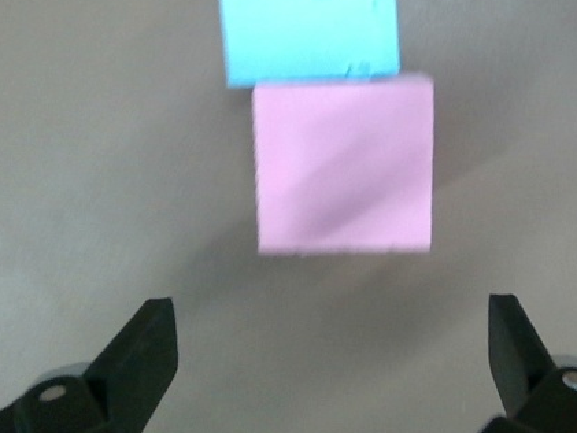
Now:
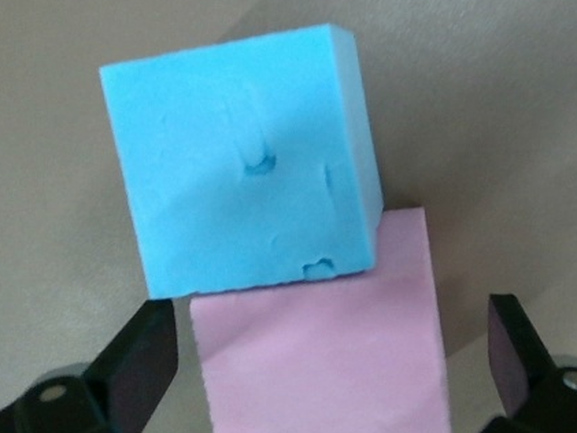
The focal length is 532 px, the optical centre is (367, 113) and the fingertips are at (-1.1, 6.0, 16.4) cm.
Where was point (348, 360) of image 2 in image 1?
[368, 140]
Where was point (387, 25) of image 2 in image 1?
out of view
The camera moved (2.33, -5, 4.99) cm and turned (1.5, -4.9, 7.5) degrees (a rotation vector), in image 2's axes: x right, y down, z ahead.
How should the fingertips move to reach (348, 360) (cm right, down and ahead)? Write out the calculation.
Same point in image 1: (368, 140)
Lens distortion: small
Without the rotation = (368, 140) rotated by (-1.5, 4.9, -7.5) degrees = (418, 151)
Disparity in y = 151 - 360 = -209 px
Pixels from centre = 151 - 113 = 38 px
Depth = (focal length * move down - pixels from centre * move ahead) / disparity = (532 * (-5) - 38 * 4.99) / (-209) = (-2660 - 189.62) / (-209) = -2849.62 / (-209) = 13.6 cm
Right of the camera = (x - centre x) * depth / focal length = (348 - 367) * 13.6 / 532 = -0.5 cm
Down from the camera = (y - centre y) * depth / focal length = (360 - 113) * 13.6 / 532 = 6.3 cm
From the fingertips = (right, down, depth) - fingertips = (-0.5, 6.3, 13.6) - (-1.1, 6.0, 16.4) = (0.6, 0.3, -2.8) cm
Would the fingertips close on that exact spot? maybe
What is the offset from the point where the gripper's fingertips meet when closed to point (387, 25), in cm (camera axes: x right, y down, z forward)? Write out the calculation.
Same point in image 1: out of view, so can't triangulate
Depth ~ 18.3 cm
Right of the camera = (x - centre x) * depth / focal length = (387 - 367) * 18.3 / 532 = 0.7 cm
Down from the camera = (y - centre y) * depth / focal length = (25 - 113) * 18.3 / 532 = -3.0 cm
From the fingertips = (right, down, depth) - fingertips = (0.7, -3.0, 18.3) - (-1.1, 6.0, 16.4) = (1.8, -9.0, 1.9) cm
Would the fingertips close on that exact spot? no
